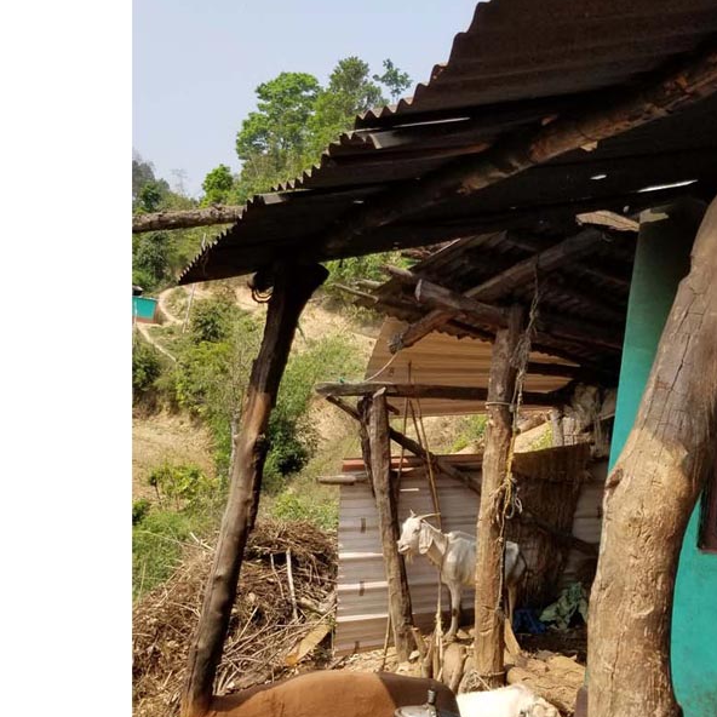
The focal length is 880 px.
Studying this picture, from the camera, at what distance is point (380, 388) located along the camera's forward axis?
8.33 metres

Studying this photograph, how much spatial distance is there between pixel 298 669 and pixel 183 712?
493 centimetres

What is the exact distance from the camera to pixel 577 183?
3414 millimetres

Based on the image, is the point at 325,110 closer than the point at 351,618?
No

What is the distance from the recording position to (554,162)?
305cm

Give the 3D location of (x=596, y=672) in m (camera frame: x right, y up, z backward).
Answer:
(0.46, -0.61, -1.67)

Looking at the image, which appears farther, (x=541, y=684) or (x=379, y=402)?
(x=379, y=402)

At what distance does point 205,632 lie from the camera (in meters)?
4.38

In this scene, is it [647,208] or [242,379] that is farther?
[242,379]

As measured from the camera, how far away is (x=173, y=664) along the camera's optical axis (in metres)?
9.03

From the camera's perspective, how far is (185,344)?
21.7m

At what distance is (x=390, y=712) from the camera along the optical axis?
14.3ft

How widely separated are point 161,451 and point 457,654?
12215 millimetres

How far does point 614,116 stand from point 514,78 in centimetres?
36

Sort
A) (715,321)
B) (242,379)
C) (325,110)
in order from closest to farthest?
(715,321)
(242,379)
(325,110)

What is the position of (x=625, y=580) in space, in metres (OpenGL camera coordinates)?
(0.51, -0.43, -1.66)

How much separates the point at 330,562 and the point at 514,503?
321 centimetres

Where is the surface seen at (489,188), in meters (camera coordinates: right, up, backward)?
(0.49, 0.64, -3.26)

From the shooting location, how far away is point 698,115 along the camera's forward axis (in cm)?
266

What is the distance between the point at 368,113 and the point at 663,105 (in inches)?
30.6

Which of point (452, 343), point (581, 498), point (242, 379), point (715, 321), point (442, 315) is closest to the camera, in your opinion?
point (715, 321)

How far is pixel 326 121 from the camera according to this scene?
2873 centimetres

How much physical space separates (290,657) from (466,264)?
479 cm
